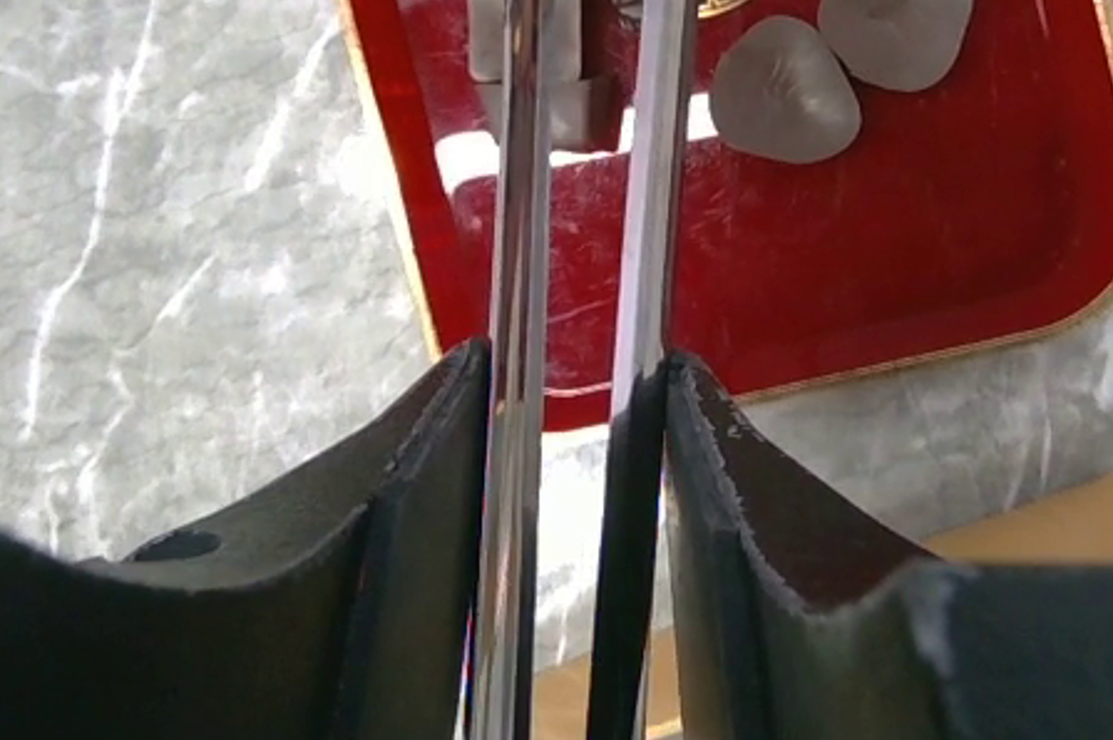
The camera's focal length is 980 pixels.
How broad is the chocolate? A gripper closing on the chocolate needs an opening of about 30 millimetres.
Along the viewing direction, how far away is the chocolate? Judging by eye, the chocolate is 215 millimetres from the camera.
In this picture, how far from the camera is the red tray? The distance between the camera and the red tray comes out to 231 millimetres.
What's the length of the vector from the red tray located at (994, 237) to the chocolate located at (783, 95)? As the crow flies, the red tray to the chocolate is 63 millimetres.
